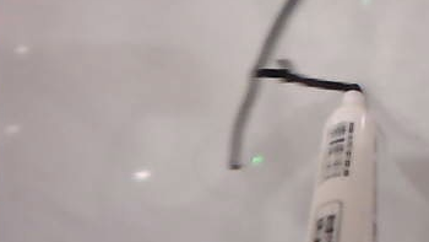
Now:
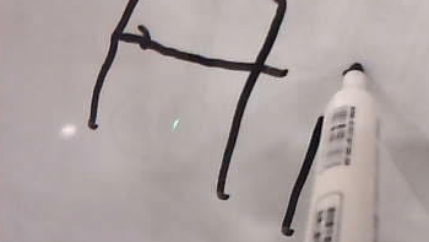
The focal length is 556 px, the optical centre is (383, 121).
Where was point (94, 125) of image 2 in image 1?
[237, 166]
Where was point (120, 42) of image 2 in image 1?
[260, 78]
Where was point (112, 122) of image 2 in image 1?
[254, 160]
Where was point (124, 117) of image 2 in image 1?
[267, 154]
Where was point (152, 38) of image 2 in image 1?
[293, 70]
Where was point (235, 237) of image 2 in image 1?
out of view
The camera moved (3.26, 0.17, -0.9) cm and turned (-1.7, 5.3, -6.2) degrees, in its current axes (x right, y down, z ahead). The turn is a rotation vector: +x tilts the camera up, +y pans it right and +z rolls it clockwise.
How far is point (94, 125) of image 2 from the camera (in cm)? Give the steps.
Match in image 1: (237, 166)
Lens distortion: small
Without the rotation = (237, 166) rotated by (1.7, -5.3, 6.2) degrees = (178, 131)
Shift in x = 178 - 94 = 84 px
Pixels from centre = 178 - 383 = -205 px
Depth = (focal length * move right - pixels from centre * move ahead) / shift = (556 * 3.26 - (-205) * (-0.9)) / 84 = (1812.56 - 184.5) / 84 = 1628.06 / 84 = 19.4 cm
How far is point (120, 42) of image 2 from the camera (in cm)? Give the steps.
Match in image 1: (260, 78)
Lens distortion: small
Without the rotation = (260, 78) rotated by (1.7, -5.3, 6.2) degrees = (211, 44)
Shift in x = 211 - 120 = 91 px
Pixels from centre = 211 - 383 = -172 px
Depth = (focal length * move right - pixels from centre * move ahead) / shift = (556 * 3.26 - (-172) * (-0.9)) / 91 = (1812.56 - 154.8) / 91 = 1657.76 / 91 = 18.2 cm
